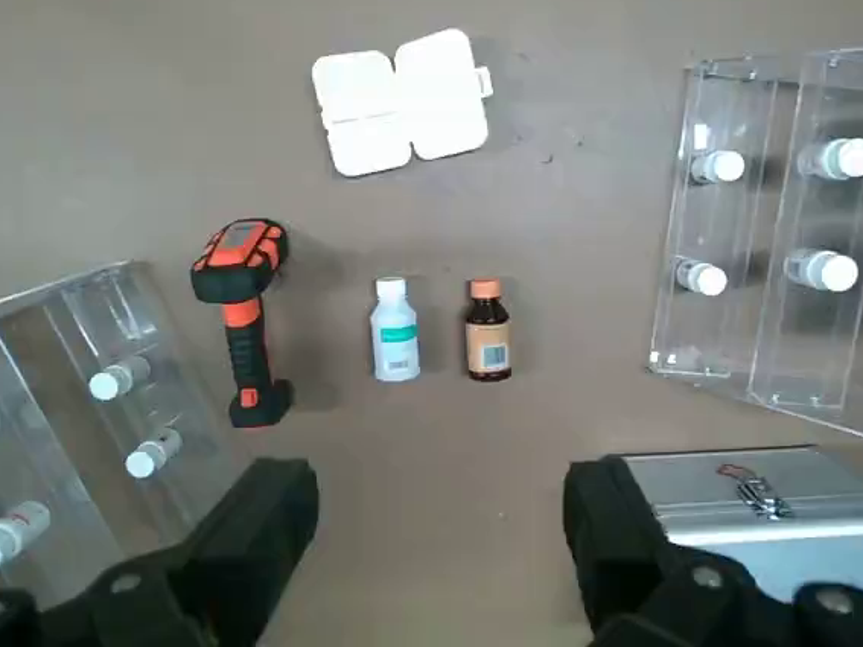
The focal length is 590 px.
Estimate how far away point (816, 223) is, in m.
0.598
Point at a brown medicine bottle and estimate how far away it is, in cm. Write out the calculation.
Position in the image: (486, 329)
Edge pixels: (487, 279), (487, 381)
Span in the image = 381 - 279 = 102 px
Real span ≈ 10.0 cm
Depth = focal length * real span / span in the image = 590 * 10.0 / 102 = 57.8 cm
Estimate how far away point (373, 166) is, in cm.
56.1
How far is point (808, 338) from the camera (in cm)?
61.8
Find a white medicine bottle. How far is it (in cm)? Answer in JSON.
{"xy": [391, 329], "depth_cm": 57.1}
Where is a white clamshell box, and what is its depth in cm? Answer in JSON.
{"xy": [402, 102], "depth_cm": 55.6}
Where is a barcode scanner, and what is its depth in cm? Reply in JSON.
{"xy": [242, 317], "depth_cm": 51.4}
